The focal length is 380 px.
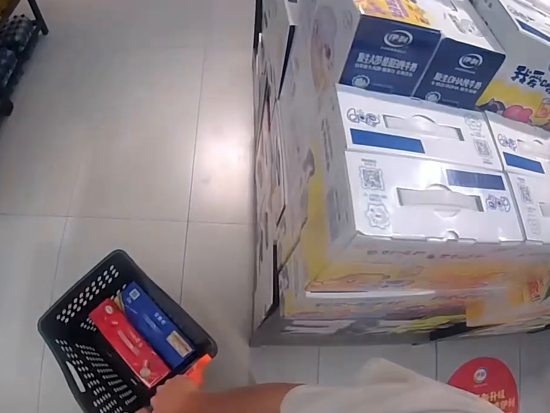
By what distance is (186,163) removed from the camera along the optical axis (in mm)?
1820

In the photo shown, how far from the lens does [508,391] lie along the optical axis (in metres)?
1.475

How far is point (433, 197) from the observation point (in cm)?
37.4

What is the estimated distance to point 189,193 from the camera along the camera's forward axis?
1.746m

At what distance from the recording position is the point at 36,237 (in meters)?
1.495

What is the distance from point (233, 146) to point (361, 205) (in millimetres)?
1584

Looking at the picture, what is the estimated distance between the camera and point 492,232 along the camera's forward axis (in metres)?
0.362

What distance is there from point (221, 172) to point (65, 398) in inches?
51.62

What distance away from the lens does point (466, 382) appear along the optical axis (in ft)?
5.049

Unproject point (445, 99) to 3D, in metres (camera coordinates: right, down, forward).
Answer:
(0.225, -0.138, 0.433)

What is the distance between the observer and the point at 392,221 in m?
0.349

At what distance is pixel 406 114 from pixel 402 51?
0.078m

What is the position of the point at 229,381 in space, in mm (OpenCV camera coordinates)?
(-154, 655, 1293)

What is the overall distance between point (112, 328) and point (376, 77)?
1099mm

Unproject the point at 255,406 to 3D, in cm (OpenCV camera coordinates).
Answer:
(-1.8, 29.3, 49.8)

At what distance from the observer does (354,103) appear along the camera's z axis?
0.403m

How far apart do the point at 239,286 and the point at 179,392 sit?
1001 millimetres

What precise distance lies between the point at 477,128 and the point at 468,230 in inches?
6.06
